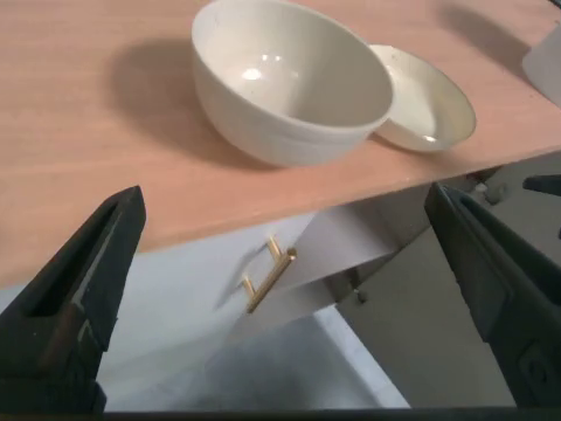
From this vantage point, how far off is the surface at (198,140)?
26.8 centimeters.

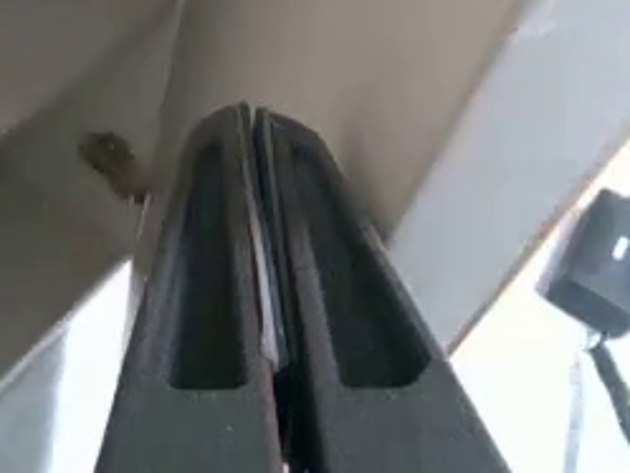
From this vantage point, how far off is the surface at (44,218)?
72.3 centimeters.

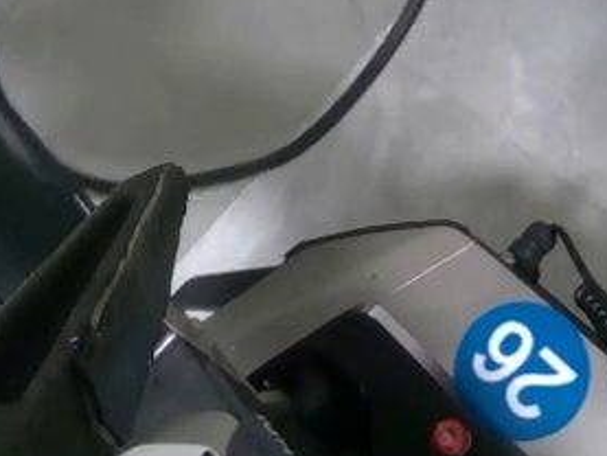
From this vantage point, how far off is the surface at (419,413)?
55.2 centimeters.

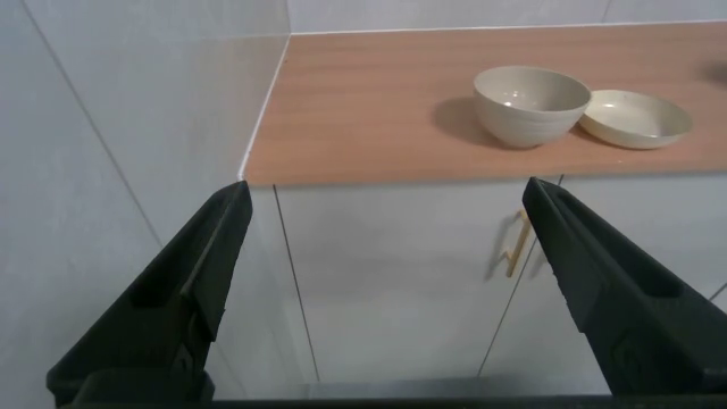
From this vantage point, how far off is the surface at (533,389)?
98.2 centimeters.

